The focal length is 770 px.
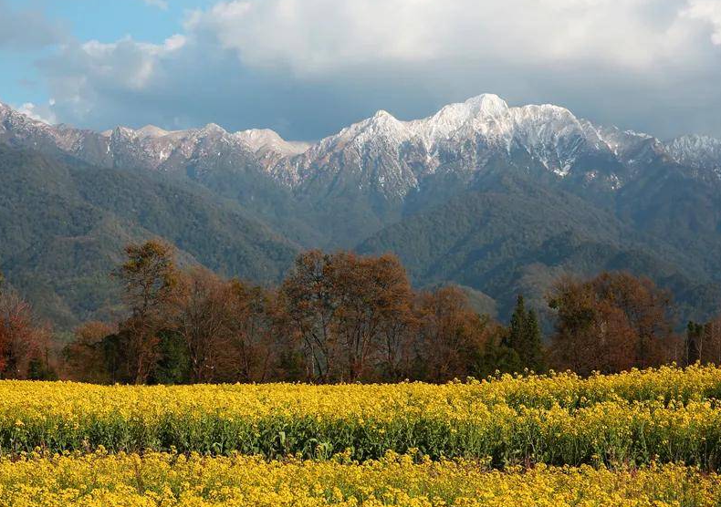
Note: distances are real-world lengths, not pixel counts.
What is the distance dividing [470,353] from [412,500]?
55.8 m

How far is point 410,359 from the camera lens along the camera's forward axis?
66013mm

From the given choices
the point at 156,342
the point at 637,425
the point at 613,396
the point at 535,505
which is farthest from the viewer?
the point at 156,342

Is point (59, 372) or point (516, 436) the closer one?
point (516, 436)

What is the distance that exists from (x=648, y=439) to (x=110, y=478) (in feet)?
33.4

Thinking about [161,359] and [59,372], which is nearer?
[161,359]

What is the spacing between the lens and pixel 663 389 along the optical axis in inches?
760

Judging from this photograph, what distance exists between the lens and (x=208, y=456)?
13.7m

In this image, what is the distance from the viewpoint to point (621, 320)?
227 ft

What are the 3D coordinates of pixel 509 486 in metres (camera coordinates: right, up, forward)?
(2.02, -3.16, 10.54)

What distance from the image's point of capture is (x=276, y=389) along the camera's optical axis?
2421cm

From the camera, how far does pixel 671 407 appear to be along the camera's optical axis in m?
17.2

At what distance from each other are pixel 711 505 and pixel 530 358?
5162 centimetres

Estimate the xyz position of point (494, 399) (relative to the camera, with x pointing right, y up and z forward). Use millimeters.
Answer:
(3286, -3608, 19114)

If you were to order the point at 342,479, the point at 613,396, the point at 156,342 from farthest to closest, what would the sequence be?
the point at 156,342
the point at 613,396
the point at 342,479

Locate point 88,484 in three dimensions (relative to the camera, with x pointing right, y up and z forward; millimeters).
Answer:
(-3900, -3313, 11011)

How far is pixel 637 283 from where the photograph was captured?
249 ft

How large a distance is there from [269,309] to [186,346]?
292 inches

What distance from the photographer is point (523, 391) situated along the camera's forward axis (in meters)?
19.8

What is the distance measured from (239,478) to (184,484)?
769 mm

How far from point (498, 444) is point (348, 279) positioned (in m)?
43.3

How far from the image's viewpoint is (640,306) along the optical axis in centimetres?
7391

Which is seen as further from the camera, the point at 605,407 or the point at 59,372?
the point at 59,372
